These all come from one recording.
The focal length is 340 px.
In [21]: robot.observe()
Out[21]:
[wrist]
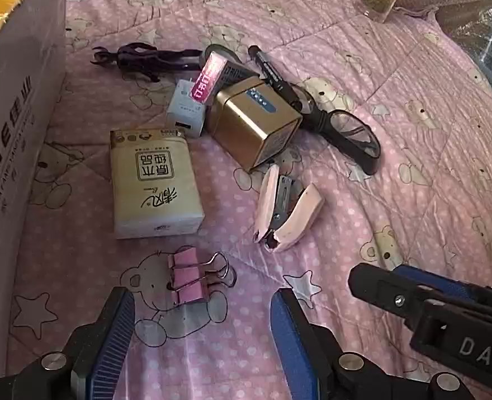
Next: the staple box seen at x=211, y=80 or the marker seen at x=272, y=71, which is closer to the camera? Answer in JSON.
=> {"value": "staple box"}
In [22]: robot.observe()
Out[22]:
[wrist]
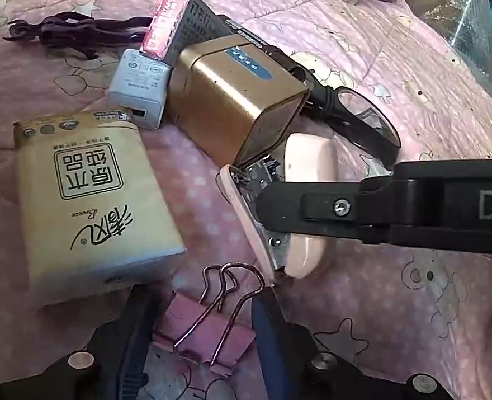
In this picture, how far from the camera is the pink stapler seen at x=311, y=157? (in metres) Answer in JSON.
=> {"value_m": 0.132}
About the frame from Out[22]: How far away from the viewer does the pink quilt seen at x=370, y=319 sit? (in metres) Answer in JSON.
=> {"value_m": 0.153}
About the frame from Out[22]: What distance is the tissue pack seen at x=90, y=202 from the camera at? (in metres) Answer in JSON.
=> {"value_m": 0.108}
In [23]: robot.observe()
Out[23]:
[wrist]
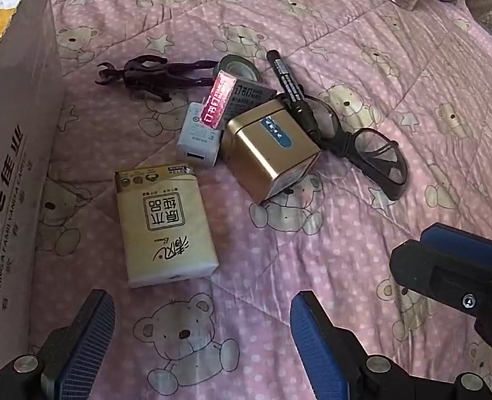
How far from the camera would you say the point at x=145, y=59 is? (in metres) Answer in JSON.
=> {"value_m": 0.279}
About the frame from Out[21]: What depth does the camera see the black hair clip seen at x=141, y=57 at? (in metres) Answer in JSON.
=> {"value_m": 0.290}
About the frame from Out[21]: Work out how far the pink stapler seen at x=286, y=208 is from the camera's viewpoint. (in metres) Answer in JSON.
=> {"value_m": 0.238}
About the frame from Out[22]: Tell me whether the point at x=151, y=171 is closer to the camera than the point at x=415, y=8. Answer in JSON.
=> {"value": true}
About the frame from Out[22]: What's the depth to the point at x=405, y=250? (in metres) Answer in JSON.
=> {"value_m": 0.190}
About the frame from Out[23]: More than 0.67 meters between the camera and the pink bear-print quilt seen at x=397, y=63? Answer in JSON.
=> {"value": false}
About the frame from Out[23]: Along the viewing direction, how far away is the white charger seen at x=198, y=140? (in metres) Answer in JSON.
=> {"value_m": 0.243}
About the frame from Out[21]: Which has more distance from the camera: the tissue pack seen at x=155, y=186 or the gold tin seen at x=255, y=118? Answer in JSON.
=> {"value": "gold tin"}
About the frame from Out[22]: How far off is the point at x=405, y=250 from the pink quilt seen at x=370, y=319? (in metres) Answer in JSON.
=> {"value_m": 0.058}
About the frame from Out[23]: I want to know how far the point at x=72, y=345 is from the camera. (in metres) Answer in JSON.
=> {"value_m": 0.077}
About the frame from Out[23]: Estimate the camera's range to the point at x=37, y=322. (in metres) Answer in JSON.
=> {"value_m": 0.177}
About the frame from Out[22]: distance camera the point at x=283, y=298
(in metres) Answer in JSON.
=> {"value_m": 0.143}
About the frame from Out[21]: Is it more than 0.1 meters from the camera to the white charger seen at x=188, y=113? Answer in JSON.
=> {"value": true}
